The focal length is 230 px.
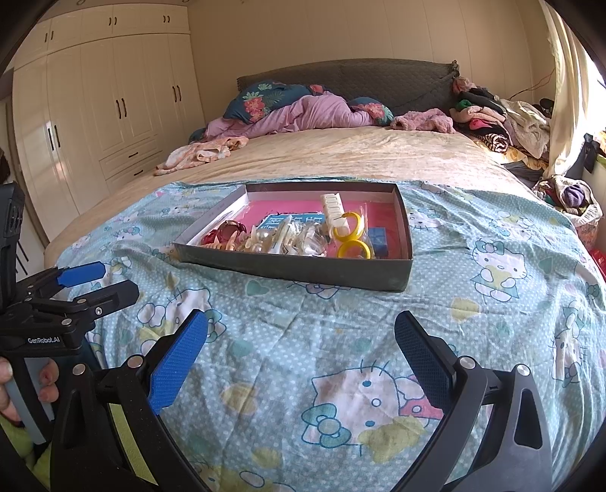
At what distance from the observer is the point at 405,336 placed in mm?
96

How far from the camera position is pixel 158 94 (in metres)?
1.788

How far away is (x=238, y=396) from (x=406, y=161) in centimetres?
72.2

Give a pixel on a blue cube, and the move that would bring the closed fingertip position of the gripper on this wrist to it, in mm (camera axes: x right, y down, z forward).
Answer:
[378,236], offset (90, -51, 134)

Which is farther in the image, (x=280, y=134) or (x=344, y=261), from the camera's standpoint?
(x=280, y=134)

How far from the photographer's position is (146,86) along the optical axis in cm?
160.0

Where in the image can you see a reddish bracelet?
[225,231]

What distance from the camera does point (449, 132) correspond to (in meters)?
1.086

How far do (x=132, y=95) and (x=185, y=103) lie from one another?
0.804m

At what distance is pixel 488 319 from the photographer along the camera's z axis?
0.167 metres

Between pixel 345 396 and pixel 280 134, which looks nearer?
pixel 345 396

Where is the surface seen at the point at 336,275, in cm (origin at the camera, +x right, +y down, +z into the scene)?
(3.7, 2.8, 23.7)

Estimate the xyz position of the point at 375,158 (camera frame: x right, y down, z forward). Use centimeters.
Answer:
(23.3, -28.0, 66.2)

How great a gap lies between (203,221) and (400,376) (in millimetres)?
343

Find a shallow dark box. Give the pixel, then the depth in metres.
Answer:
(303, 271), 0.245 metres

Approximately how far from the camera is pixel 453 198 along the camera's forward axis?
374mm

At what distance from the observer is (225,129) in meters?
1.383

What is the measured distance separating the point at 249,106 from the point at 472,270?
1.523 meters

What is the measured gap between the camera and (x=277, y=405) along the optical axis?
0.497ft

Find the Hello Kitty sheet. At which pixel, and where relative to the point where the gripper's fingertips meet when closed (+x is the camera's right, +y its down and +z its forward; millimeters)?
(340,340), offset (35, 47, 69)

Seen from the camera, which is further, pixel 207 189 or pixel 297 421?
pixel 207 189
